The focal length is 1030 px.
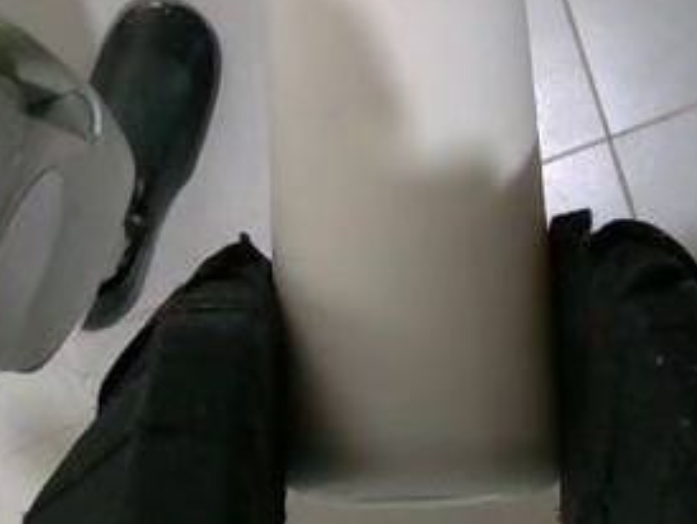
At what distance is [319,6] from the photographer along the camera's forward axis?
9.3 centimetres

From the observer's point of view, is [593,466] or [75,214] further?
[75,214]

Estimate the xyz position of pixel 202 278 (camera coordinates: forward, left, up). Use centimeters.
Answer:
(9.2, 1.3, -0.1)

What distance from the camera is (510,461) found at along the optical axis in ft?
0.29

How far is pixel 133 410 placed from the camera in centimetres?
7.3

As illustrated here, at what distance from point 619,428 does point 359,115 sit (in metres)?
0.03

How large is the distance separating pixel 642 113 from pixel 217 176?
0.26 meters

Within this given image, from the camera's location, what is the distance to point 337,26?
92mm

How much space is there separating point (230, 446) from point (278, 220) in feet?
0.10

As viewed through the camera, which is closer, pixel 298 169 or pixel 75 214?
pixel 298 169

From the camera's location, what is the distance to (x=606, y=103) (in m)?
0.63

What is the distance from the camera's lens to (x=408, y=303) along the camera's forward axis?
0.09 meters

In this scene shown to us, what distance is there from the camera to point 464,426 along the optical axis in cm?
8.9

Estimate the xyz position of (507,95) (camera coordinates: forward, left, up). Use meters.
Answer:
(0.094, -0.014, 0.015)

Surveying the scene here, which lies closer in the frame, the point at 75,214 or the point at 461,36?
the point at 461,36

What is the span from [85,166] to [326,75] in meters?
0.23

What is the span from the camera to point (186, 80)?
58.4 centimetres

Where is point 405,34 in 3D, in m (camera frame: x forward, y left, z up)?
(0.091, -0.005, 0.020)

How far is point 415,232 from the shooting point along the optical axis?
9.0 centimetres

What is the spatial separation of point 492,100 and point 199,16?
1.729 ft
